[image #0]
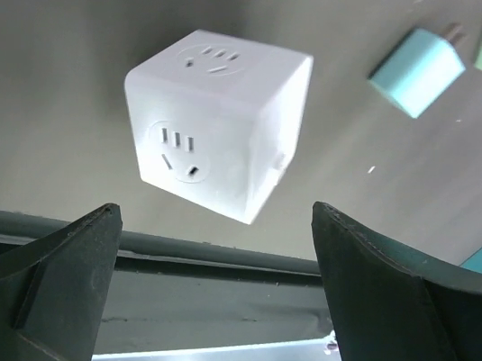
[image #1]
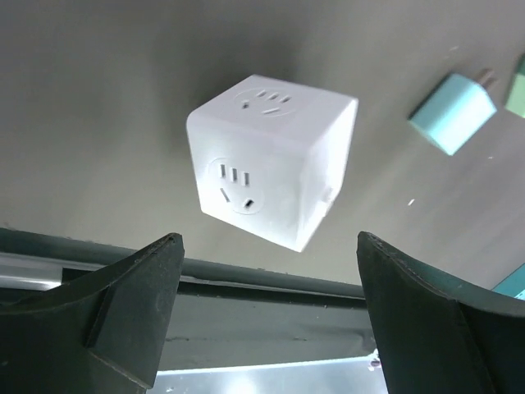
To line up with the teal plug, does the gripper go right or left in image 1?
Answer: Right.
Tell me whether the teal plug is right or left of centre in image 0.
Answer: Right.
